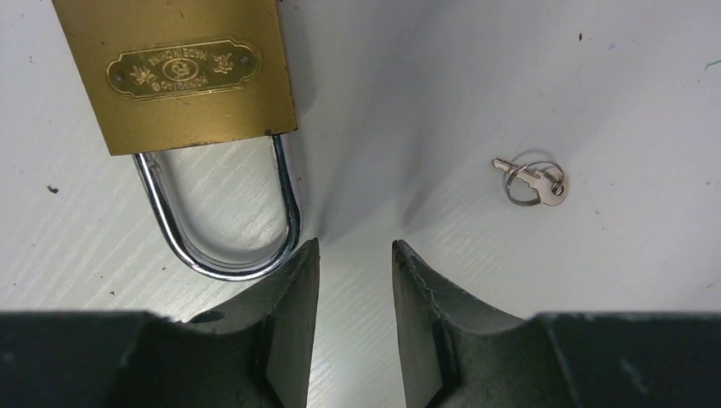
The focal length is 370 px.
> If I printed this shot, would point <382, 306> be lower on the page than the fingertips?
yes
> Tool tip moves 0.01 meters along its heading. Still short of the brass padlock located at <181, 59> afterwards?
yes
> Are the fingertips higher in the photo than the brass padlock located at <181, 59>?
no
